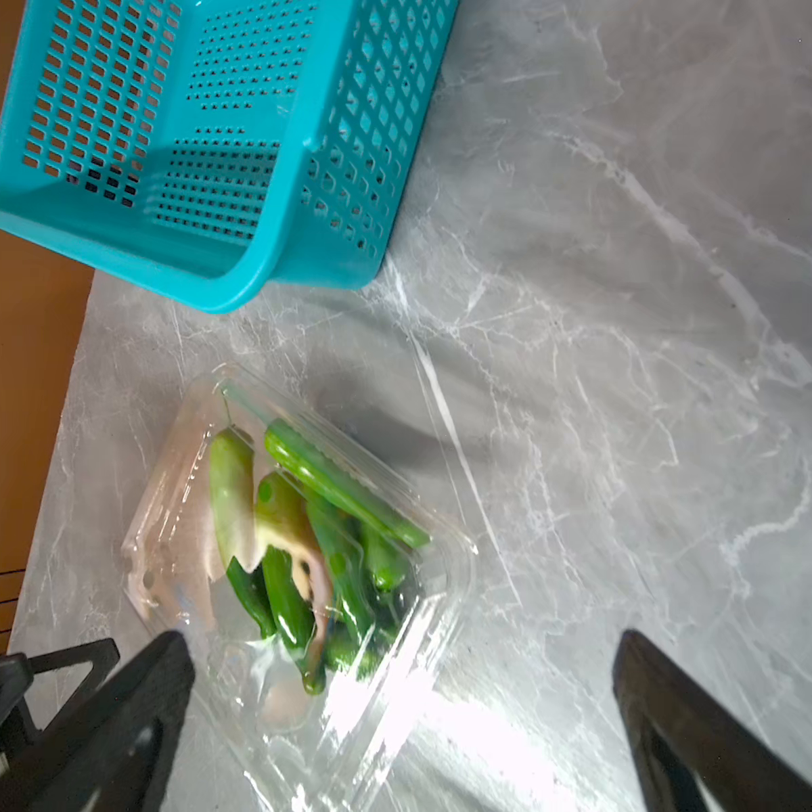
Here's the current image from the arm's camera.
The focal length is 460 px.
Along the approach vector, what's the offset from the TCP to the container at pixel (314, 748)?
Around 8.6 cm to go.
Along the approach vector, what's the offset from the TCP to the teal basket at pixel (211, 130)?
Around 36.3 cm to go.
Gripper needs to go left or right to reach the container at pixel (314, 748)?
It's left for the container at pixel (314, 748).
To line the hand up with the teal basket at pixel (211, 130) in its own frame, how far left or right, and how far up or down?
Go 15.8 cm left and 10.4 cm up.
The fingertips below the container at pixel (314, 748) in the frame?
No.
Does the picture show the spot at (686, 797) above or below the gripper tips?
The spot at (686, 797) appears below the gripper tips in the picture.
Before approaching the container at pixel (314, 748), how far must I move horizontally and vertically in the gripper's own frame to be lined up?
Shift 4.9 cm left and 19.5 cm down.
